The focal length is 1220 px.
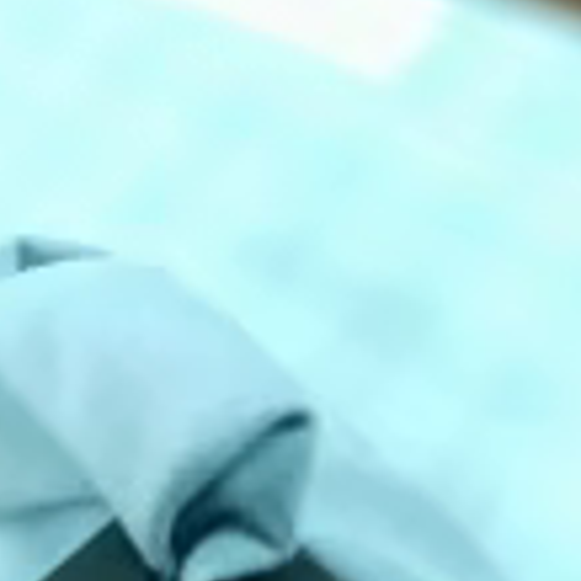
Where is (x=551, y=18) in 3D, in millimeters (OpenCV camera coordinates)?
(147, -154, 710)

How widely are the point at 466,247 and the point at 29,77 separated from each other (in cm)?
29.7

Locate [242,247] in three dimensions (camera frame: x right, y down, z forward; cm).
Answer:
(-2.7, -2.3, 67.2)

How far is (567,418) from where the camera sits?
595 millimetres

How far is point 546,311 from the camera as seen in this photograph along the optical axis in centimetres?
62.5

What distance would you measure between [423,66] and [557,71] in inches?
2.91

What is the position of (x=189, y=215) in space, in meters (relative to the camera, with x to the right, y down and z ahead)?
(-0.057, -0.042, 0.689)

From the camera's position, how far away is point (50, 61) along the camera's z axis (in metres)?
0.759

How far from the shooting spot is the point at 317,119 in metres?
0.710

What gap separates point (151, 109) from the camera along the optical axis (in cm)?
73.0

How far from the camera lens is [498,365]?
0.614m

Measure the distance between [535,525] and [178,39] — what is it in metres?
0.367

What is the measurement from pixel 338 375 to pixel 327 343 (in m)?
0.019

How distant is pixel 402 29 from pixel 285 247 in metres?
0.163

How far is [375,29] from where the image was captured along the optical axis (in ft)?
2.419

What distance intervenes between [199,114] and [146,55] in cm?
6.1

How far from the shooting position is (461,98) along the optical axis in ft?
2.307

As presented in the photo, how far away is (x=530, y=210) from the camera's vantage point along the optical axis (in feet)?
2.163
